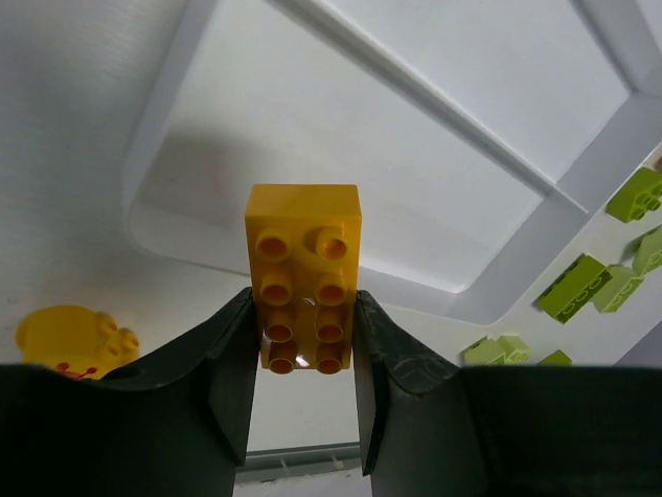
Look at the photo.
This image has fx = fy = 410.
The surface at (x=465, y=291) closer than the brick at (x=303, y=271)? no
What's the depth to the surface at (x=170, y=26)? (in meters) Roughly 0.142 m.
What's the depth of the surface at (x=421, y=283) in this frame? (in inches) Close to 11.6 in.
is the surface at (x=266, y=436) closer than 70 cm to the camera yes
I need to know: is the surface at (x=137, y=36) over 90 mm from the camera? yes
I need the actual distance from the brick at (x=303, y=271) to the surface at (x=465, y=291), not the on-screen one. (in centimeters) Close to 23.0 cm.
